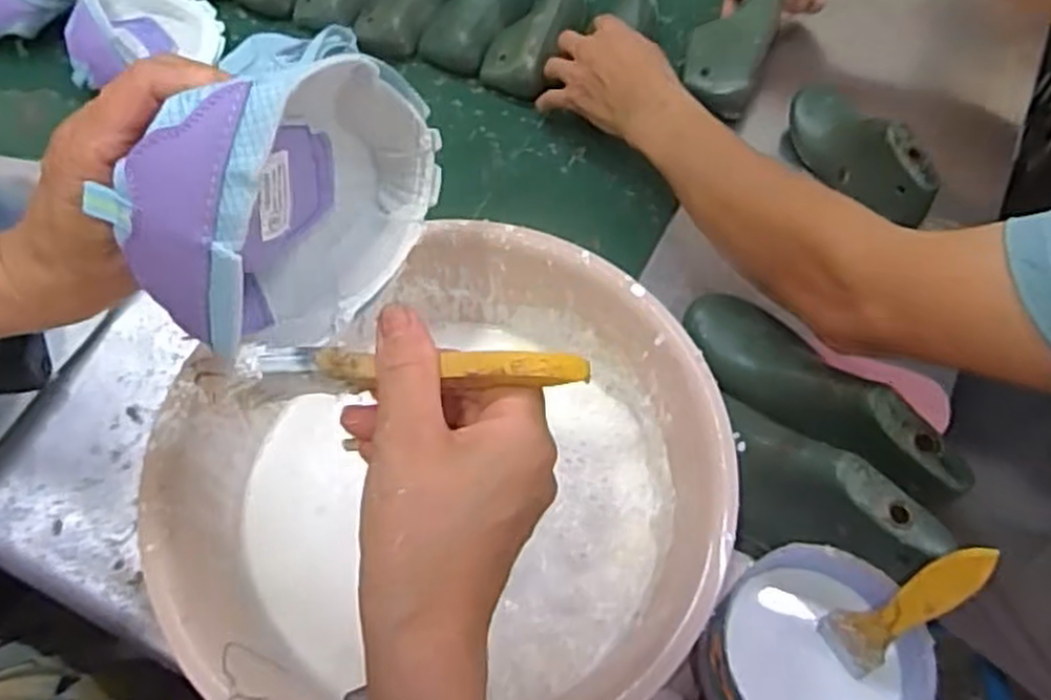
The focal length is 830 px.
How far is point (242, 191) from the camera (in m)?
0.332
